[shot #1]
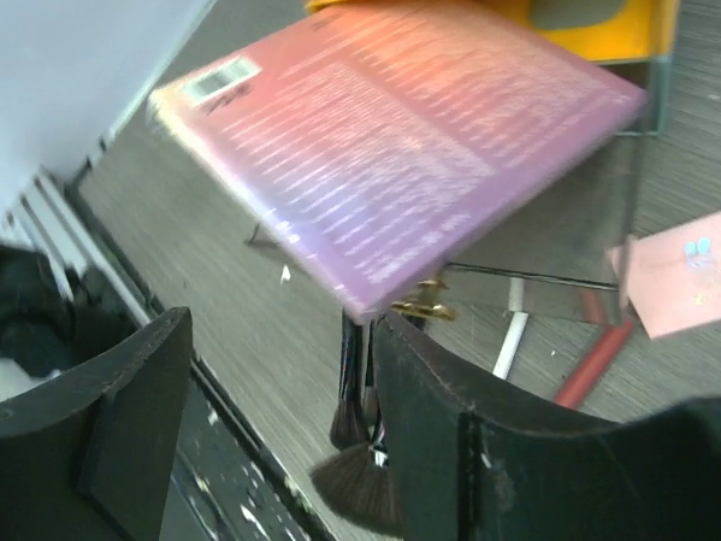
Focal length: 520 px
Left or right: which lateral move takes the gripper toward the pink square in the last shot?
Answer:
right
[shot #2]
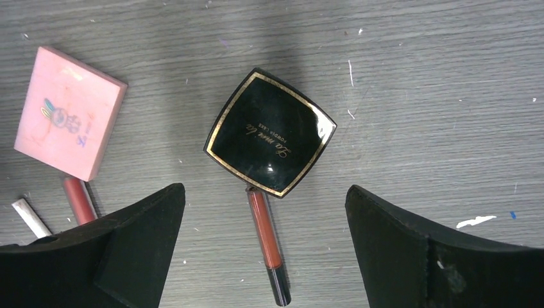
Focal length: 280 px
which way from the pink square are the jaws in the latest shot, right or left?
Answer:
right
